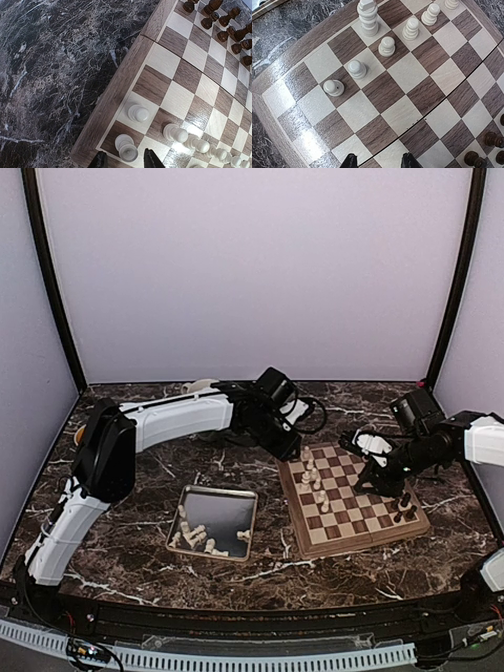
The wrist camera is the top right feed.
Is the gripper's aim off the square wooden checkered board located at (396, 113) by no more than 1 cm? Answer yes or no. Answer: No
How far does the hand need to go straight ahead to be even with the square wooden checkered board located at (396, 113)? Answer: 2.6 in
